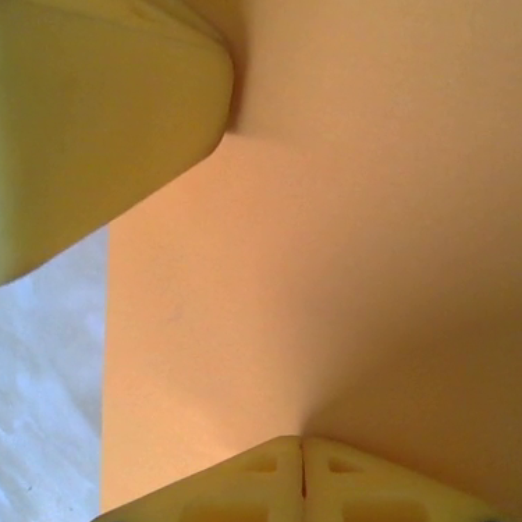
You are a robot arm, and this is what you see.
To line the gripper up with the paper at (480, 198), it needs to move 22 millimetres to the right.
